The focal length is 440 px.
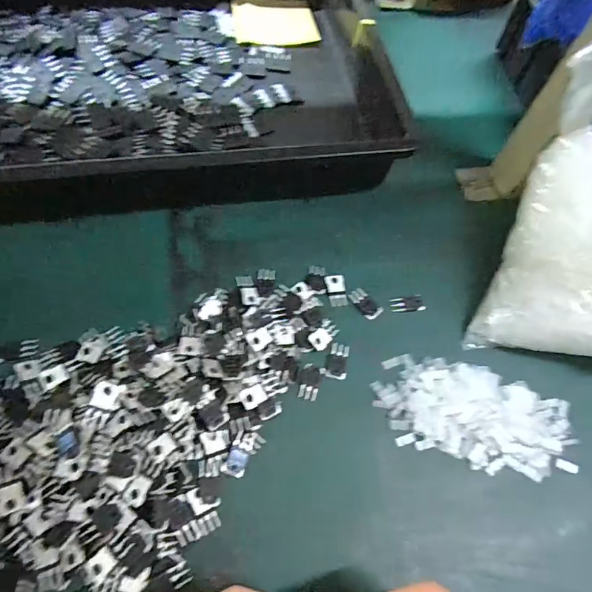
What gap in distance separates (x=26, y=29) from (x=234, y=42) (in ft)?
0.823

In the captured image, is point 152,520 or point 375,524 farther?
point 375,524

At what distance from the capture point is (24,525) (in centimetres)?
27.9

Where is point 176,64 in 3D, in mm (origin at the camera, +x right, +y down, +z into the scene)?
(-144, -278, 524)

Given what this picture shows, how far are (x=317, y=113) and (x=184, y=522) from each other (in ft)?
1.425

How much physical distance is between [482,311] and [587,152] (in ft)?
0.516

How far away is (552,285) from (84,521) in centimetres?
39.5

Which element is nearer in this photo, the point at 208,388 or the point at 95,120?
the point at 208,388

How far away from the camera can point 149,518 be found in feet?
0.980

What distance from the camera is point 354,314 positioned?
0.401 metres

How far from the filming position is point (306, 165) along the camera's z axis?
474 millimetres

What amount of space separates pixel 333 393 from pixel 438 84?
50.6 cm

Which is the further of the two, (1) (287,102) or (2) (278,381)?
(1) (287,102)

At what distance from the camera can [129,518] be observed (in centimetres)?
29.3

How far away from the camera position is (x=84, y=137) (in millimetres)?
454

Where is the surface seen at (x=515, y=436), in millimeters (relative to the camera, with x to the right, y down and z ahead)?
(176, 113, 350)

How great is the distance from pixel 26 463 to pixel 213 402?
12.8 cm

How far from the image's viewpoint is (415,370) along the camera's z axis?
1.239 feet

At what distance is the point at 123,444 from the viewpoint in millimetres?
306

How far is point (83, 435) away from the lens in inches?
11.65

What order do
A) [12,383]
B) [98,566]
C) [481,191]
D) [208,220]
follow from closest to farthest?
[98,566], [12,383], [208,220], [481,191]

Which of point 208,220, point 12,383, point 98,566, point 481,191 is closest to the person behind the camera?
point 98,566

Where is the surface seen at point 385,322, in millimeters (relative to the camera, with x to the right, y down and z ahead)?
(82, 24, 403)
